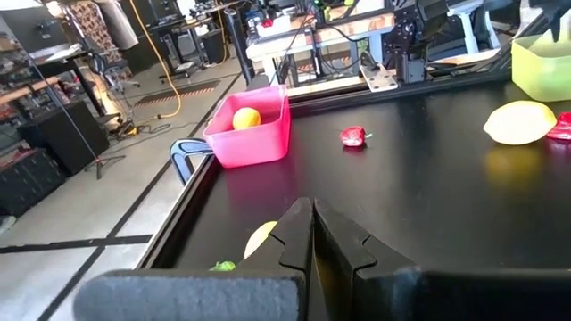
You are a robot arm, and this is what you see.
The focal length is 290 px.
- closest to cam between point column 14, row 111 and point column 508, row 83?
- Point column 508, row 83.
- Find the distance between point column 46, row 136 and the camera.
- Around 2.61m.
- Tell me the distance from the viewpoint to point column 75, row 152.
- Around 2.84m.
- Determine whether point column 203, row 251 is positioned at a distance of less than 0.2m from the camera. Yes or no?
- No.
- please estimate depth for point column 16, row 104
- Around 2.94m.
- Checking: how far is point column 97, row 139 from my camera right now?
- Around 3.07m.
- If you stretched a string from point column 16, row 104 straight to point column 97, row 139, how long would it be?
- Around 0.84m.
